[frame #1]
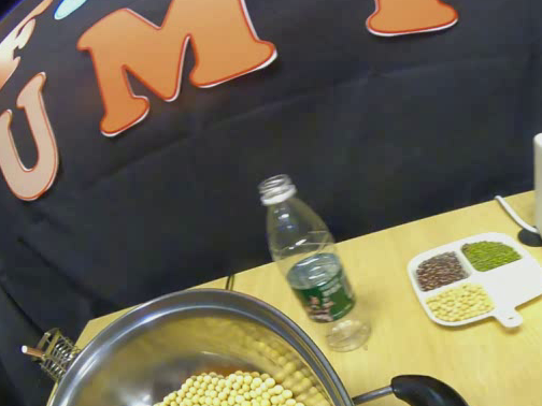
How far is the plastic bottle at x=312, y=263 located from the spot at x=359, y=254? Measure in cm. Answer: Around 24.1cm.
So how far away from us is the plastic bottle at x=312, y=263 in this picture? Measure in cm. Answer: Around 30.6cm.
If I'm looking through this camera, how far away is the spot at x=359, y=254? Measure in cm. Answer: Around 52.2cm.
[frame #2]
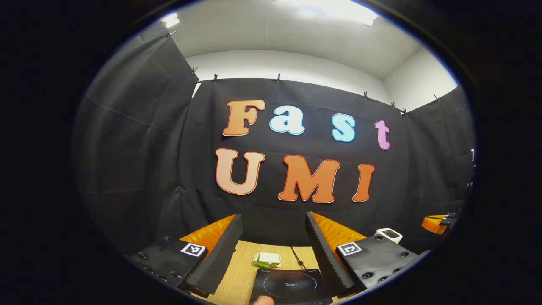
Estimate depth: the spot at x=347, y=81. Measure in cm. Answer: Around 157.4cm.
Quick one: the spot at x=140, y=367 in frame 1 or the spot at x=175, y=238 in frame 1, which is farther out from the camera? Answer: The spot at x=175, y=238 in frame 1.
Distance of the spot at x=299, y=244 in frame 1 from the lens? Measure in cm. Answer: Around 30.2cm.
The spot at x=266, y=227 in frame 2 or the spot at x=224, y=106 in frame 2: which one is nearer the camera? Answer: The spot at x=266, y=227 in frame 2.
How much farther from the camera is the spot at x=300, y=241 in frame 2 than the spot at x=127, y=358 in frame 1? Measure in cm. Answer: 44.5cm.
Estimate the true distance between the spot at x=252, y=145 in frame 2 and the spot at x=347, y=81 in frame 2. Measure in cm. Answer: Around 197.6cm.
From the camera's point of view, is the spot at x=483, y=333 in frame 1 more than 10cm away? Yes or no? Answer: Yes.
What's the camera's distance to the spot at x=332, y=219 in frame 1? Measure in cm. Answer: Around 64.2cm.
